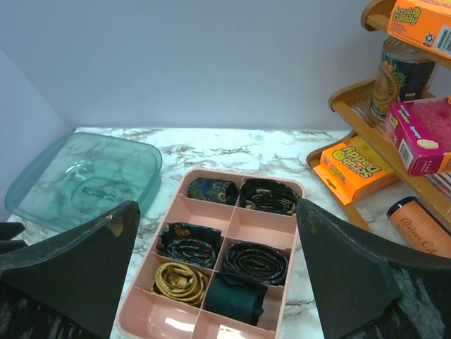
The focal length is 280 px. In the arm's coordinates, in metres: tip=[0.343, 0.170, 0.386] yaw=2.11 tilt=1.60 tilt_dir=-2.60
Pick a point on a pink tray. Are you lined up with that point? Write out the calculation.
Pink tray: pixel (148, 314)
Spot straight below the gripper: below the image
Error right in the image ≈ -0.209 m
Error up in the image ≈ 0.044 m
Image right, in the arm's axes = (cos(yaw), sin(yaw)) = (cos(2.11), sin(2.11)) = (-0.513, 0.858)
Image up, in the arm's axes = (-sin(yaw), cos(yaw)) = (-0.858, -0.513)
Move = error right × image right + error up × image up = -0.209 × (-0.513, 0.858) + 0.044 × (-0.858, -0.513) = (0.069, -0.202) m
Target = tip + move = (0.343, 0.170) + (0.069, -0.202) = (0.412, -0.032) m
Length of the move = √(0.069² + (-0.202)²) = 0.213 m
Lined up (within 0.02 m)? 0.213 ≥ 0.02, so no
